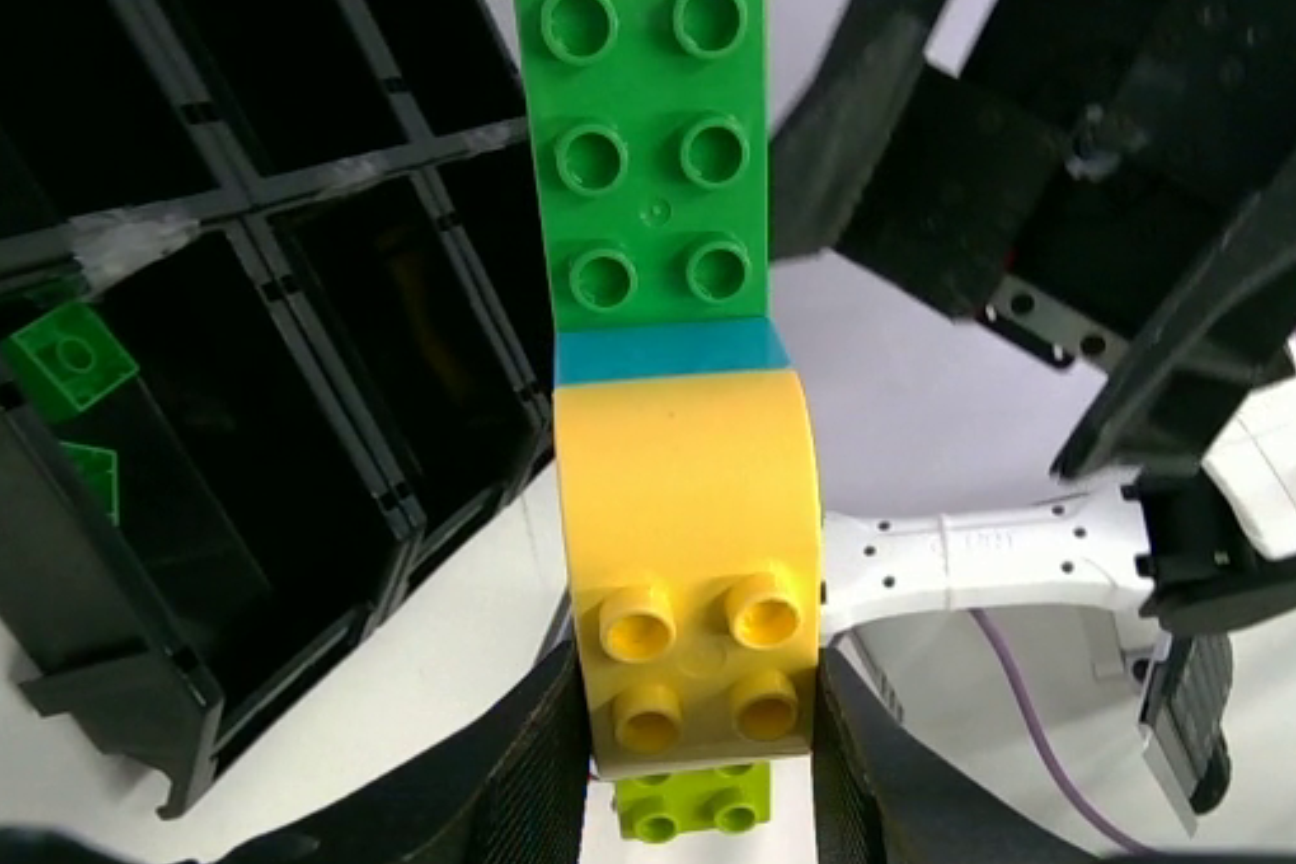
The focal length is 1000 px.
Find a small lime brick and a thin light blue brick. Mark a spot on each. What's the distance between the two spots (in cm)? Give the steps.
Small lime brick: pixel (689, 799), depth ≈ 16.2 cm
Thin light blue brick: pixel (669, 351), depth ≈ 13.4 cm
Offset in the image plane ≈ 6.7 cm
Depth offset = 16.2 - 13.4 = 2.8 cm
Total distance = sqrt(offset in the image plane^2 + depth offset^2) = sqrt(6.7^2 + 2.8^2) = 7.3 cm
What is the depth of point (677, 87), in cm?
12.6
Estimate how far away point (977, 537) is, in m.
0.572
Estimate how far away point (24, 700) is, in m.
0.332
